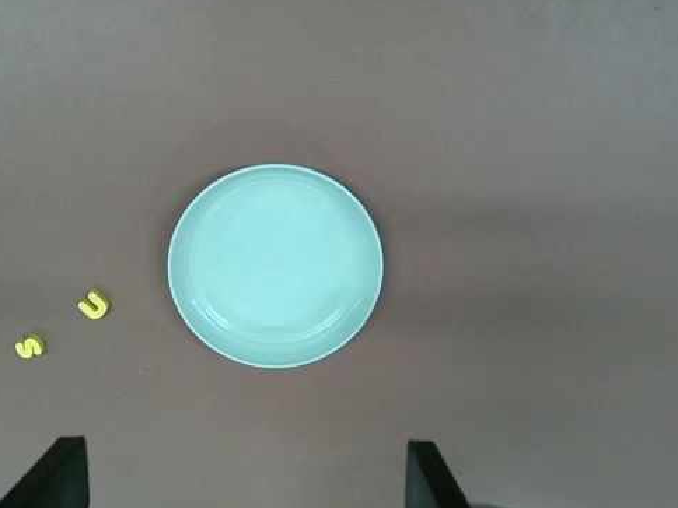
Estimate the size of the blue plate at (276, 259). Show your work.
Actual span ≈ 19.6 cm
Opposite edges: (202, 339), (349, 192)
Apparent span = √((349 - 202)² + (339 - 192)²) = 208 px
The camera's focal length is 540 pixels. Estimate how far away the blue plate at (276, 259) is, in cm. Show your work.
Depth = focal length · actual span / apparent span = 540 · 19.6 / 208 = 50.9 cm
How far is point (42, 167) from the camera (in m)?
0.494
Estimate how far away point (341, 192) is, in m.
0.481
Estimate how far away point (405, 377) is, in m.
0.558
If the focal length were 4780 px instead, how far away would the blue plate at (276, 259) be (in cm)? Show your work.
Depth = focal length · actual span / apparent span = 4780 · 19.6 / 208 = 450.4 cm
